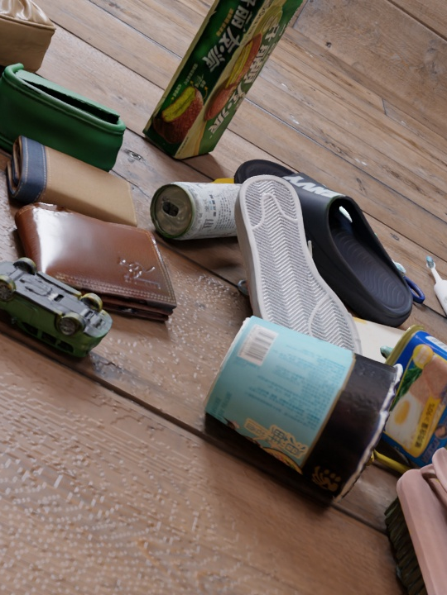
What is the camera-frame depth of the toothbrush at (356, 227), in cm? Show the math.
Edge pixels: (326, 188), (390, 278)
Actual size across the view ≈ 15.4 cm
Size in the image = √((390 - 326)² + (278 - 188)²) = 110 px
Focal length ≈ 760 px
Distance = focal length × actual size / size in the image = 760 × 15.4 / 110 = 106.4 cm
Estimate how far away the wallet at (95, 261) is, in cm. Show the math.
Edge pixels: (19, 240), (171, 280)
Actual size across the view ≈ 12.8 cm
Size in the image = √((171 - 19)² + (280 - 240)²) = 157 px
Distance = focal length × actual size / size in the image = 760 × 12.8 / 157 = 62.0 cm
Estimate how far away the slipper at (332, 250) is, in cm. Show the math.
Edge pixels: (254, 159), (401, 325)
Actual size across the view ≈ 26.0 cm
Size in the image = √((401 - 254)² + (325 - 159)²) = 222 px
Distance = focal length × actual size / size in the image = 760 × 26.0 / 222 = 89.0 cm
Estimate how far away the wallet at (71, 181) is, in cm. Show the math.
Edge pixels: (5, 167), (135, 211)
Actual size across the view ≈ 12.7 cm
Size in the image = √((135 - 5)² + (211 - 167)²) = 137 px
Distance = focal length × actual size / size in the image = 760 × 12.7 / 137 = 70.5 cm
